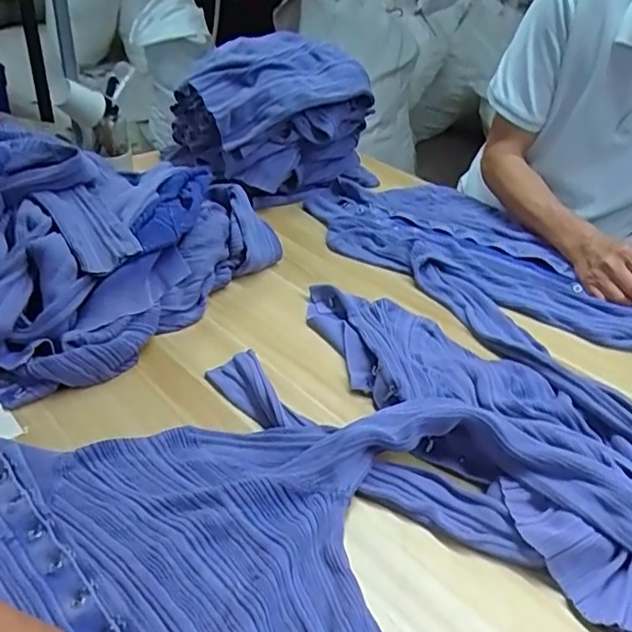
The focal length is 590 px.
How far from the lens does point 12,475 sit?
50.0cm

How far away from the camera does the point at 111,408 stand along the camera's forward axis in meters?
0.598

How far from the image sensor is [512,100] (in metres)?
0.958

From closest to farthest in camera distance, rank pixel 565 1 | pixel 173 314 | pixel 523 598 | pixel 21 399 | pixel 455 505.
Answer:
pixel 523 598 → pixel 455 505 → pixel 21 399 → pixel 173 314 → pixel 565 1

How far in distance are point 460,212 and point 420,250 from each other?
8.64 inches

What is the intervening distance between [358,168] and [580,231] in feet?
1.313

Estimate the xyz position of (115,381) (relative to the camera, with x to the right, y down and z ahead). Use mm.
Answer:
(-208, 68, 618)

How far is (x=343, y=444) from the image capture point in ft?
1.713

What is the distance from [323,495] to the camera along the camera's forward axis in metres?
0.506

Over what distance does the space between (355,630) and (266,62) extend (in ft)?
2.719

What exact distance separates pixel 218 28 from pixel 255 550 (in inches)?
59.14

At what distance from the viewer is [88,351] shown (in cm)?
59.9

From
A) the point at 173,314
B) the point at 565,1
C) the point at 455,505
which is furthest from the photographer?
the point at 565,1

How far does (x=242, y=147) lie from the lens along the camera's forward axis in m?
0.931

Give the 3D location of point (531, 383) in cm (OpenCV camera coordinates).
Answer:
(23.2, 7.2, 63.6)

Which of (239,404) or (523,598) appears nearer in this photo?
(523,598)

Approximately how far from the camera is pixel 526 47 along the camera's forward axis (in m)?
0.921

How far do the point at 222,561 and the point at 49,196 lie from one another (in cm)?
46.8

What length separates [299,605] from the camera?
43.7cm

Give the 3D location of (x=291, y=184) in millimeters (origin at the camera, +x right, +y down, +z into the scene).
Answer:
(-41, -222, 1005)

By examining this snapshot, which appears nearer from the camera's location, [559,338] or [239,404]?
[239,404]

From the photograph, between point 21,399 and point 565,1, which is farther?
point 565,1

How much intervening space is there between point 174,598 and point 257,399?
0.210 meters
